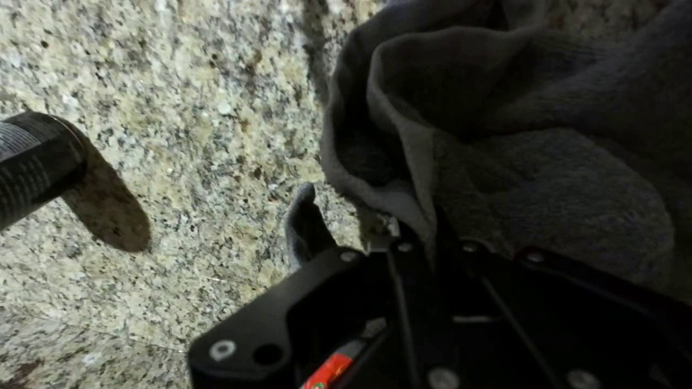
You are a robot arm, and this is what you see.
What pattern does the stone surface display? A speckled, granite-like pattern.
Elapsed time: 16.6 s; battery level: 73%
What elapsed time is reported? The reported elapsed time is 16.6 seconds.
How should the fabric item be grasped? Pinch a raised fold gently.
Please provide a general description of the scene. The view looks down on a speckled stone surface in dim light. A dark, cylindrical container with pale printing lies at the left edge, and a bunched grey cloth occupies the upper right. Black gripper parts with visible screws extend across the bottom, with a small red object partly visible among them.
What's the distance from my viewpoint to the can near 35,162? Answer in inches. Close to 10.8 inches.
